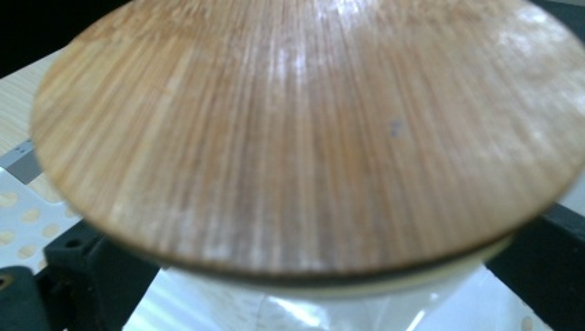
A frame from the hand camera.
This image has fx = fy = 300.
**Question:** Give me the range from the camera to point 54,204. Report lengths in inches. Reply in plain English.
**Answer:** Somewhere near 6.6 inches.

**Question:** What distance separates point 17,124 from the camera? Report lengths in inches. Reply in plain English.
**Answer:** I'd estimate 11.4 inches.

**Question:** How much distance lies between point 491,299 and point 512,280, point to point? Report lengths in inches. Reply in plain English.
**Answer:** Just about 4.1 inches.

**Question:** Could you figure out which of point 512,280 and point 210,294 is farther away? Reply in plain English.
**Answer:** Probably point 210,294.

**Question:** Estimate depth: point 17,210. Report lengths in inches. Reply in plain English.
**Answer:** About 6.0 inches.

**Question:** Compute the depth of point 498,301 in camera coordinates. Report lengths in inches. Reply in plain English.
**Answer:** 6.2 inches or so.

